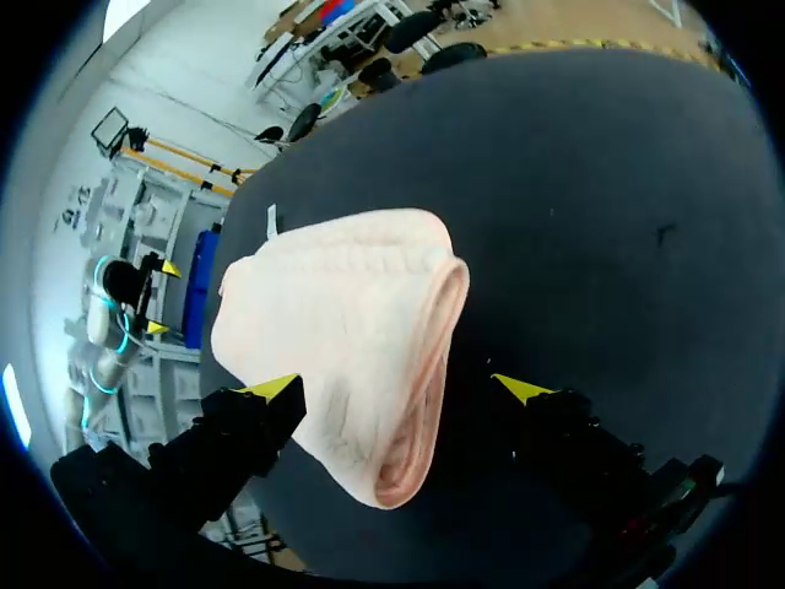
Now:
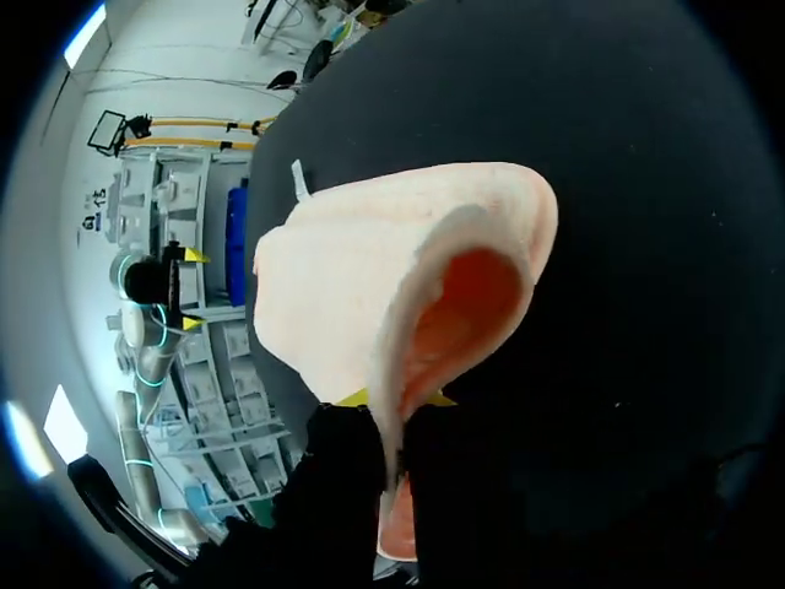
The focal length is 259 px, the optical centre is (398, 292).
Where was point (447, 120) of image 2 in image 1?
[381, 182]
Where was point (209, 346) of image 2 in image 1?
[158, 382]
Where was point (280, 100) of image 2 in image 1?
[263, 153]
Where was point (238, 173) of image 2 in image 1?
[211, 217]
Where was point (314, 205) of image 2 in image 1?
[280, 241]
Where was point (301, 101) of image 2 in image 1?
[282, 157]
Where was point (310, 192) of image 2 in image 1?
[279, 231]
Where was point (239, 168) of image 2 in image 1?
[213, 212]
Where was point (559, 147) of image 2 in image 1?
[444, 193]
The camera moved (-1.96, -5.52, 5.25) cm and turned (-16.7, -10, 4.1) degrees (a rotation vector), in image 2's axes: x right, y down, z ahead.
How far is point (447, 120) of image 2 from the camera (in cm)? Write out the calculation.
Match in image 1: (381, 182)
Lens distortion: too large to triangulate
Estimated depth ≈ 13.2 cm
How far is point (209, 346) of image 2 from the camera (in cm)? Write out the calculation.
Match in image 1: (158, 382)
Lens distortion: too large to triangulate
Estimated depth ≈ 178.2 cm
